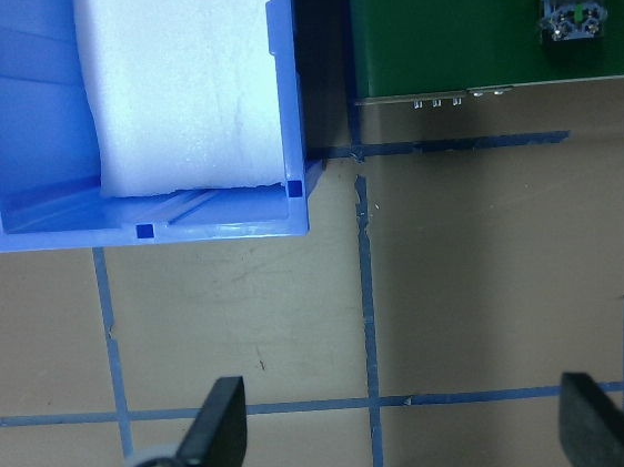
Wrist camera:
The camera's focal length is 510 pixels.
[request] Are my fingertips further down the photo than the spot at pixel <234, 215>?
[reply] Yes.
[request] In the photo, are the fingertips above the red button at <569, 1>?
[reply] No.
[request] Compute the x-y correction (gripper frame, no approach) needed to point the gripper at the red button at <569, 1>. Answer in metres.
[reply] 0.125 metres to the right, 0.169 metres up.
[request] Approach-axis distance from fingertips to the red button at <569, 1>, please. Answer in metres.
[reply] Roughly 0.201 metres.
